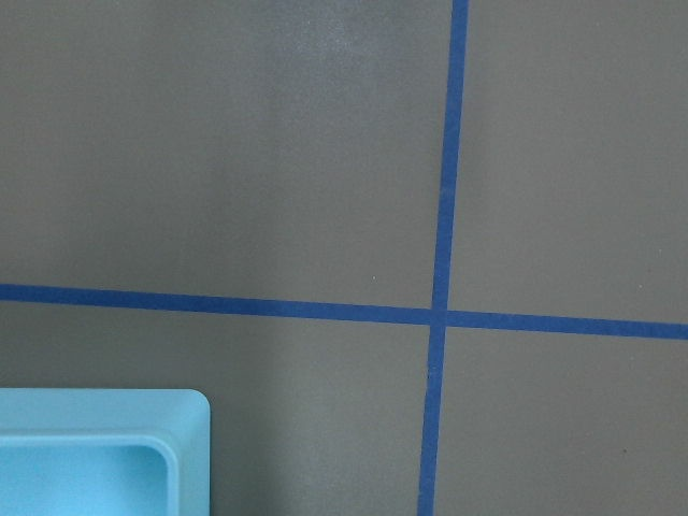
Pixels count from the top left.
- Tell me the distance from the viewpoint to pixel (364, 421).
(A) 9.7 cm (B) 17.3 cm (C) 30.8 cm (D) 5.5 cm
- C
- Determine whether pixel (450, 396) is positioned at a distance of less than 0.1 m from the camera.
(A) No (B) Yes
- A
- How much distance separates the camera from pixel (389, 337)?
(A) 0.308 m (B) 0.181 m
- A
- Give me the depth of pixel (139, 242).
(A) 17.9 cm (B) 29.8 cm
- B
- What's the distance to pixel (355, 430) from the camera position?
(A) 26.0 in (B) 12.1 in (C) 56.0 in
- B
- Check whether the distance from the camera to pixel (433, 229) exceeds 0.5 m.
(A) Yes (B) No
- B
